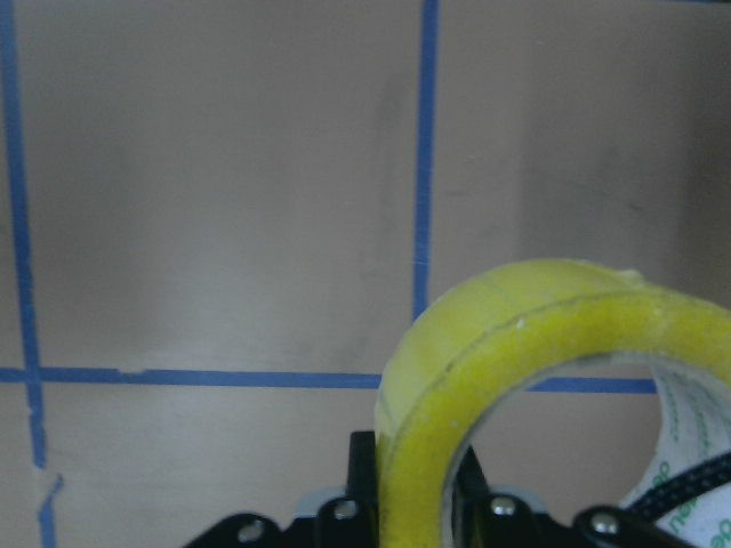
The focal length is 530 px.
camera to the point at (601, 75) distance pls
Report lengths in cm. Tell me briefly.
31.1 cm.
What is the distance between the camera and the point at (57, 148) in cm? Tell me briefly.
Somewhere near 31.3 cm.
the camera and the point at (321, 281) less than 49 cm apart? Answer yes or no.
yes
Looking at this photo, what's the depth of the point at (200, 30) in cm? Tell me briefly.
The depth is 30.3 cm.
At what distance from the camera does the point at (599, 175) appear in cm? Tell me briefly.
Its depth is about 32.1 cm.
